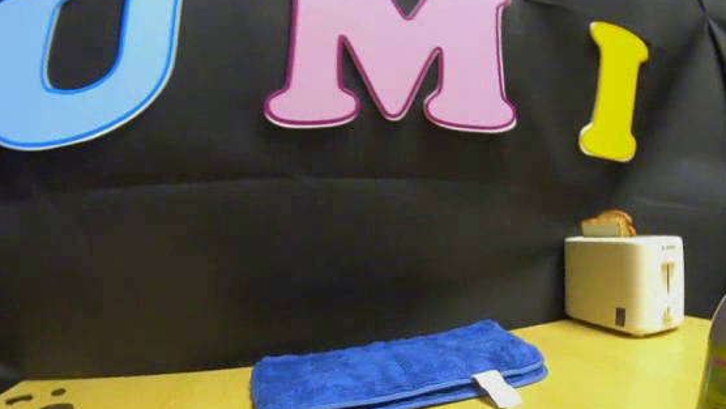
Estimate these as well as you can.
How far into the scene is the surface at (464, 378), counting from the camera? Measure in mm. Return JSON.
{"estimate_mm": 386}
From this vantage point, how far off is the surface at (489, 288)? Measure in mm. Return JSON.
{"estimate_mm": 604}
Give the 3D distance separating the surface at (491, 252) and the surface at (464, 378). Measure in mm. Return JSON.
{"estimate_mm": 264}
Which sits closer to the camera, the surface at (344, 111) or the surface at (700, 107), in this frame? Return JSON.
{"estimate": "surface at (344, 111)"}
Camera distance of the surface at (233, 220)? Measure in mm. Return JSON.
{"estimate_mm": 497}
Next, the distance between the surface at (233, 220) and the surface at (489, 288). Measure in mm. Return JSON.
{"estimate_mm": 388}
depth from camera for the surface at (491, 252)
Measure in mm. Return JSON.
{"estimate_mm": 603}
